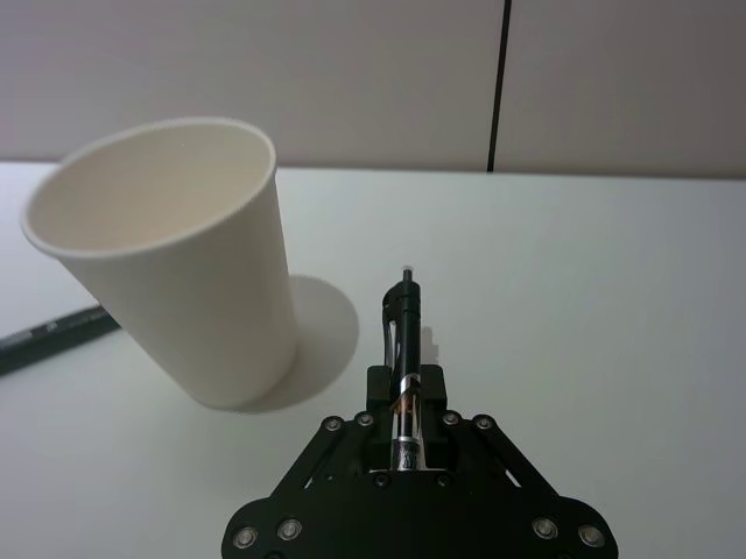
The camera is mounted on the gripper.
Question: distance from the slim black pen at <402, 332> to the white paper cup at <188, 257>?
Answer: 8.0 cm

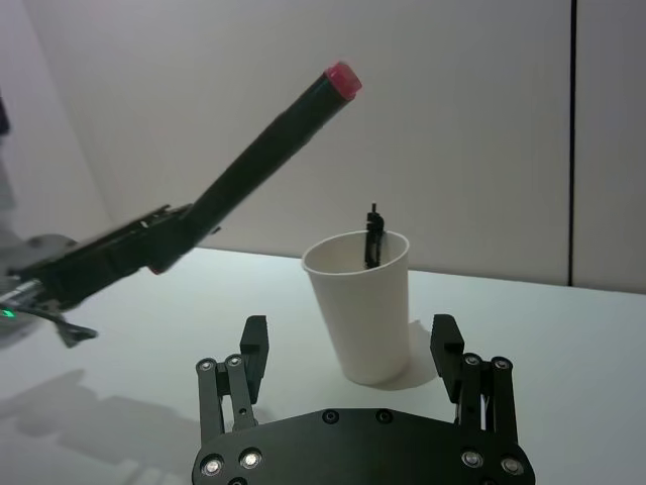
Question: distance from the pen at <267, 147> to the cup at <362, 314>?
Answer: 17.9 cm

